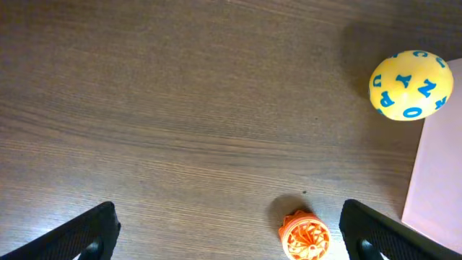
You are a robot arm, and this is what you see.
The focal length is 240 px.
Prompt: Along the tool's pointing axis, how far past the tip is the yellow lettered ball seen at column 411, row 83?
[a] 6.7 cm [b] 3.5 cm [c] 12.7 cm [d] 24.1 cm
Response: c

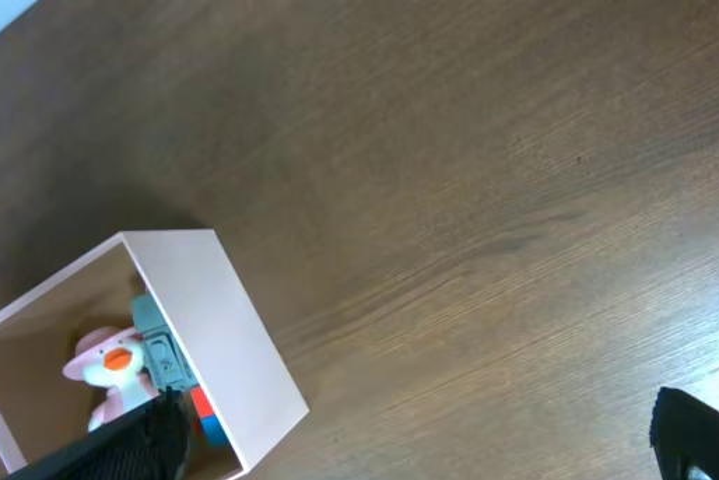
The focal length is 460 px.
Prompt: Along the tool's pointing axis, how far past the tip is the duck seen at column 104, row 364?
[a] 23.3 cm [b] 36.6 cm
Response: a

